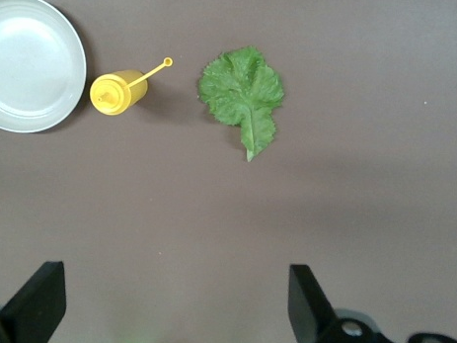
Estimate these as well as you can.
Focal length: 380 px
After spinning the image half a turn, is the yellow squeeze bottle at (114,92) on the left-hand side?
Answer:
No.
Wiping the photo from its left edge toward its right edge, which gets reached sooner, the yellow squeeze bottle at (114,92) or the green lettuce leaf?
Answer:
The yellow squeeze bottle.
